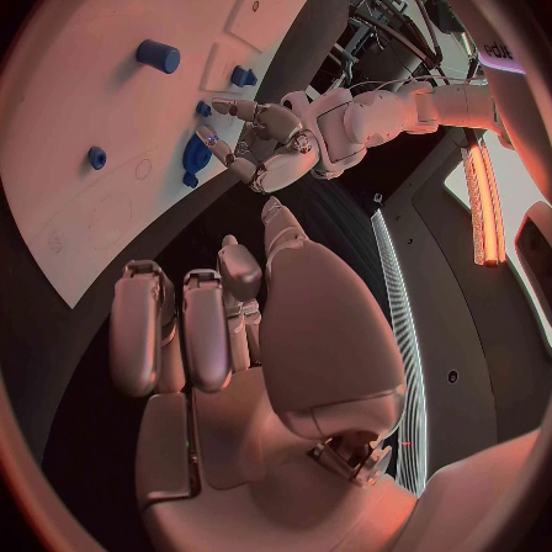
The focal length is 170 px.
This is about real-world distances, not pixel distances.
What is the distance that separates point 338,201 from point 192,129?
6.772 ft

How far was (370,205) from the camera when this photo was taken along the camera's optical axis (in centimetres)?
275.2

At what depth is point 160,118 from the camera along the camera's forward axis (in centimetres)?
12.1

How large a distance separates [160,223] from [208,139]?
149 mm

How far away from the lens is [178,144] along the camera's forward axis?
0.571ft

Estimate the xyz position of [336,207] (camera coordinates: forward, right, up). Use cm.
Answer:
(180.9, 72.1, 64.3)

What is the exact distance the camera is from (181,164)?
208mm

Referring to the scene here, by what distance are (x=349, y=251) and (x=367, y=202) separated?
1.79 meters

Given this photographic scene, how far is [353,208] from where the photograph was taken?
2.25 meters

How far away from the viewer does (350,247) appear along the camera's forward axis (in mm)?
1626

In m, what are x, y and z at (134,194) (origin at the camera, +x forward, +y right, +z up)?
(0.150, -0.174, 0.079)

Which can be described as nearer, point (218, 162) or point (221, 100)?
point (221, 100)

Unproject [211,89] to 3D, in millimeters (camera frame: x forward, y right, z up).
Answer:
(152, -85, 195)

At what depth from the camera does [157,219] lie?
0.23m

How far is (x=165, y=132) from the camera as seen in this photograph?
14.0 cm

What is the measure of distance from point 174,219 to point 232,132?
18.7cm

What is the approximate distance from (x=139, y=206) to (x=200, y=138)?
0.368ft

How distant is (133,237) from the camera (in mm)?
188
